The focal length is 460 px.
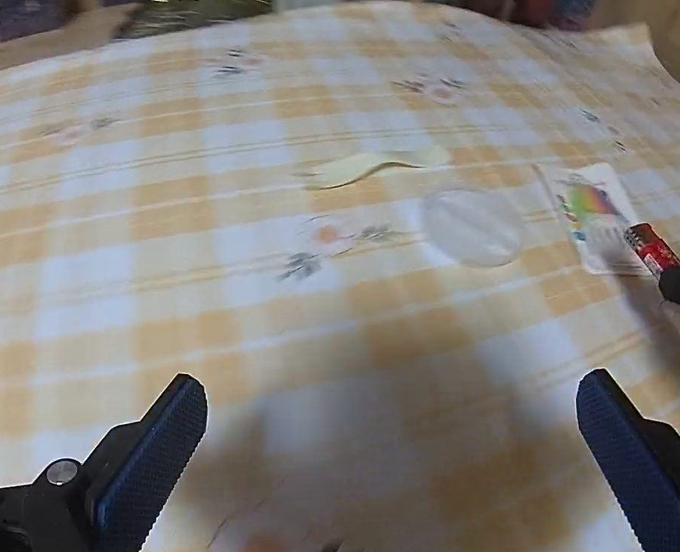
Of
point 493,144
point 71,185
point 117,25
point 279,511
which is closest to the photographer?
point 279,511

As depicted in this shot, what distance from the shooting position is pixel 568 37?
0.585 metres

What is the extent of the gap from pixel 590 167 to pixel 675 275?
0.164m

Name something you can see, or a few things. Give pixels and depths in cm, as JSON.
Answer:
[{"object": "lighter", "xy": [652, 250], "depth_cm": 20.5}]

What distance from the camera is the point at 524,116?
37.1 cm

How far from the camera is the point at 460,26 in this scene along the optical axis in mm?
504

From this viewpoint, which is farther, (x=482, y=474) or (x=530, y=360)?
(x=530, y=360)

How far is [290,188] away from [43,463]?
20.4 centimetres

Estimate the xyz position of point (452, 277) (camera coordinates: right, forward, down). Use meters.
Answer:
(0.060, 0.241, 0.001)

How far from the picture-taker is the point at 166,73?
1.183 ft

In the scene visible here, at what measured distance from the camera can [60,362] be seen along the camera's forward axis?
185mm

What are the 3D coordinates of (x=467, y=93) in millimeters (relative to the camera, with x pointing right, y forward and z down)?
(114, 386, -167)

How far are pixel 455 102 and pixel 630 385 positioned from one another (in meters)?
0.274

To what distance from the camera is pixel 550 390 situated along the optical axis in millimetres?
200

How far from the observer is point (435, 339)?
214 millimetres

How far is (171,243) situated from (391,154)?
6.15 inches

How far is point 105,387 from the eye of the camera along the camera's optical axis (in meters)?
0.182

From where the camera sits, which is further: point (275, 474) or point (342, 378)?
point (342, 378)
